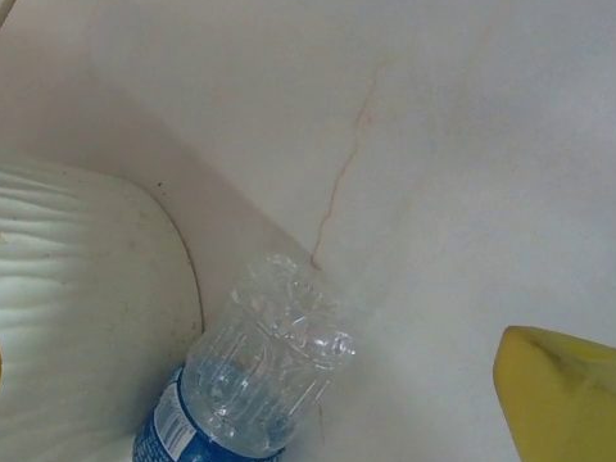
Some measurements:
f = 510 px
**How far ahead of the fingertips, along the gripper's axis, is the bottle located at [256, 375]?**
7.8 centimeters

